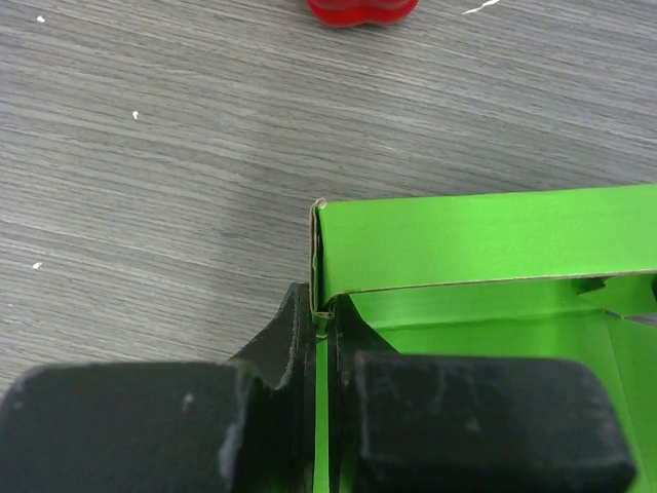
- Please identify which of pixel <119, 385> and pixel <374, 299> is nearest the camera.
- pixel <119, 385>
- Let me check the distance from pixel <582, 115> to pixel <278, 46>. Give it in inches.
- approx. 5.3 inches
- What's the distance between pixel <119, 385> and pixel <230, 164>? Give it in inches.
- approx. 5.6 inches
